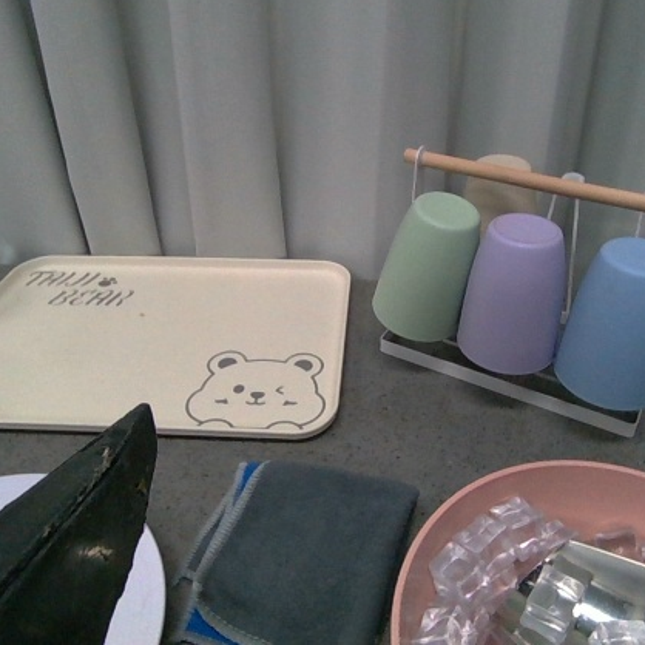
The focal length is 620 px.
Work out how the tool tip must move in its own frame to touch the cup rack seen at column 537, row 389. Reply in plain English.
It's 5.9 inches right, 10.3 inches down and 12.6 inches forward in the gripper's frame.
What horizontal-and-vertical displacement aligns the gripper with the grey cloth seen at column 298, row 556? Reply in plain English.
Go 1.5 inches left and 10.5 inches down.
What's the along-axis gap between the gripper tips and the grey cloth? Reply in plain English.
About 6.5 inches, forward only.
